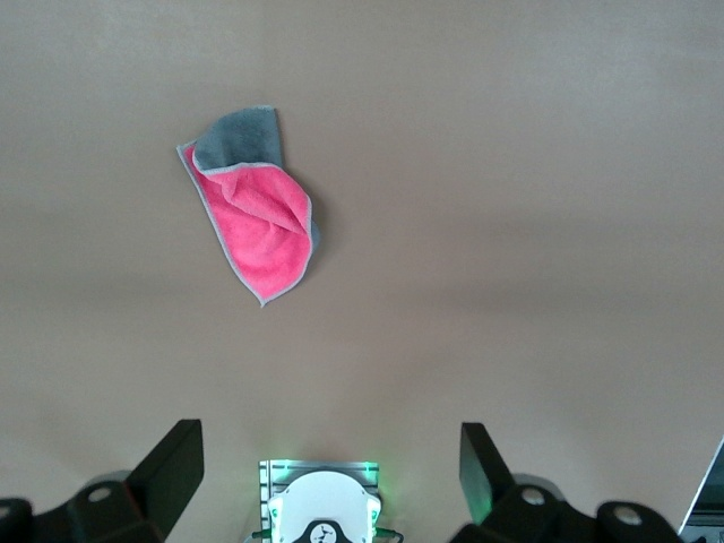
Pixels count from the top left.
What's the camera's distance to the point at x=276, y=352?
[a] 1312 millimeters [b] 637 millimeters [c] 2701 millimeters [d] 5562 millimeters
[b]
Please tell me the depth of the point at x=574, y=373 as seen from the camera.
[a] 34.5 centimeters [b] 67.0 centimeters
[b]
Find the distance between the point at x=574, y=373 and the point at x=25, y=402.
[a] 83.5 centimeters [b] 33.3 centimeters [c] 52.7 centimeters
[a]
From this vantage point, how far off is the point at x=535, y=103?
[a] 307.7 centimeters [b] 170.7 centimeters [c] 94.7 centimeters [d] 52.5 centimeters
[d]
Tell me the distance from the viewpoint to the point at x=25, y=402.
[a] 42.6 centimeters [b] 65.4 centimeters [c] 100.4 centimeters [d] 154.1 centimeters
[b]
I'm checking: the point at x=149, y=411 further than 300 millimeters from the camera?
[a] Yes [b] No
[a]
